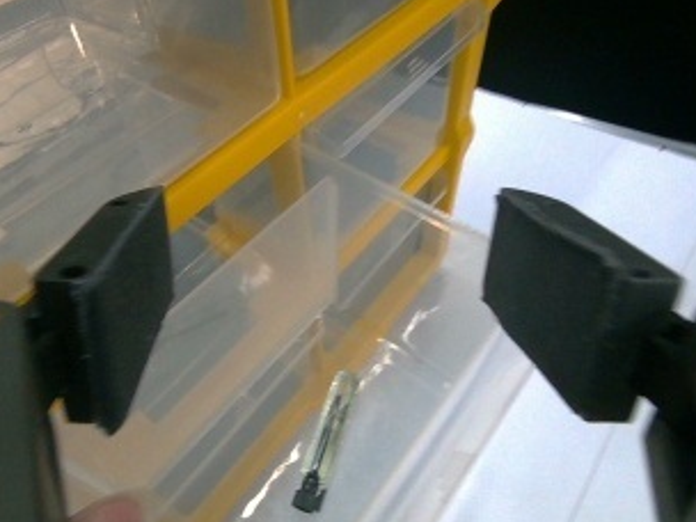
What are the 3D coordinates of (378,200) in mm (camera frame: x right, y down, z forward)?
(9, -19, 162)

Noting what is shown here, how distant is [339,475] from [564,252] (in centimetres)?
24.0

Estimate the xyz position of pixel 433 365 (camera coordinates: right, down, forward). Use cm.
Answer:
(5.6, 6.9, 33.7)

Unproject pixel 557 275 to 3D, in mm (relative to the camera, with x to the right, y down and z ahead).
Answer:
(37, 3, 93)

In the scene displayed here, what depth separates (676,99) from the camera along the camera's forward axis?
92.2cm

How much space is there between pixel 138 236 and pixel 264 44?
0.255 ft

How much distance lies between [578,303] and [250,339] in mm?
122

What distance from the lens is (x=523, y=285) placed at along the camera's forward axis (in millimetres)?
103

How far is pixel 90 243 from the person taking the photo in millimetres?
80

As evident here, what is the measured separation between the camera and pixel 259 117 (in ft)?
0.491

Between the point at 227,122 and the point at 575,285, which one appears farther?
the point at 227,122

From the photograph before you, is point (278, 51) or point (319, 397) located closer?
point (278, 51)

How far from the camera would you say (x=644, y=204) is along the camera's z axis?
0.432 metres

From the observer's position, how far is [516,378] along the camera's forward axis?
33.1 cm

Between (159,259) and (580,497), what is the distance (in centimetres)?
28.3

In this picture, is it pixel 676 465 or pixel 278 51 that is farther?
pixel 278 51

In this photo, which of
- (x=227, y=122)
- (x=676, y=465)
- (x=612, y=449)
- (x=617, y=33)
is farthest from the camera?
(x=617, y=33)

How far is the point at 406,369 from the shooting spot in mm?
334

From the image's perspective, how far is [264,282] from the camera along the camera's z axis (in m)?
0.168

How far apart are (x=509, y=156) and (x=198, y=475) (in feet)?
1.234

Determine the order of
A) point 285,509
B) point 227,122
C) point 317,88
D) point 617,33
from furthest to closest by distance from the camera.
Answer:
point 617,33 → point 285,509 → point 317,88 → point 227,122

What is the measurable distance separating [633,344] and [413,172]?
203 mm

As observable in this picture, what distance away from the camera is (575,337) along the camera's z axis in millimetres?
88
